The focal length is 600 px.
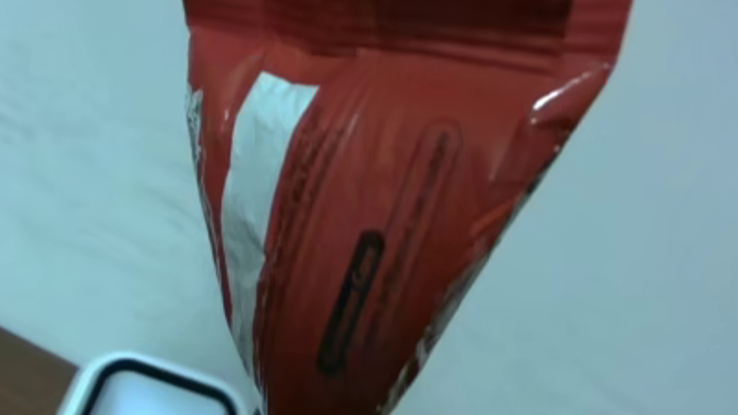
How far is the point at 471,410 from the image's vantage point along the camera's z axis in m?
0.34

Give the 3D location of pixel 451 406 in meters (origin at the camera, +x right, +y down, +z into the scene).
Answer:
(0.046, 0.115, 0.345)

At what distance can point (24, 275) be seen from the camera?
34.9 cm

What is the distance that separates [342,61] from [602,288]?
0.27m

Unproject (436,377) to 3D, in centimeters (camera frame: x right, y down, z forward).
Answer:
(3.7, 9.6, 33.9)

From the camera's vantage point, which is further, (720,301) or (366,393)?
(720,301)

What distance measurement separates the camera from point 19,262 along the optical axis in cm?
34.5

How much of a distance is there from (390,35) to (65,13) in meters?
0.28

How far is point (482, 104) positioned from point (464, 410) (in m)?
0.32

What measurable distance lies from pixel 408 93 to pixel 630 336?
0.965 feet

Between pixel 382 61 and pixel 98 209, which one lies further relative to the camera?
pixel 98 209

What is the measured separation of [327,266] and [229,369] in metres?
0.32

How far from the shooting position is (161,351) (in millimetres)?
357

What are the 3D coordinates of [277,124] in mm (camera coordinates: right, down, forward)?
(-10, -9, 67)

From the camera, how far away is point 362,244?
5.9cm

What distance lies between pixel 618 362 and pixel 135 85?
0.29 m

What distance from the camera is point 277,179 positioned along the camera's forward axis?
0.07m

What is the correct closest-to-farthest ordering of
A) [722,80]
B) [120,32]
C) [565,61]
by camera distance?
1. [565,61]
2. [722,80]
3. [120,32]

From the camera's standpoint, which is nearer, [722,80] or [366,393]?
[366,393]

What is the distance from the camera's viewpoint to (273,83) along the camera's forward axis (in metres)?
0.07

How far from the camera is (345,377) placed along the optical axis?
0.06 meters

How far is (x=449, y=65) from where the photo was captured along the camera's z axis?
62 mm

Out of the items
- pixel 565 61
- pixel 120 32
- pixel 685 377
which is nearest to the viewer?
pixel 565 61
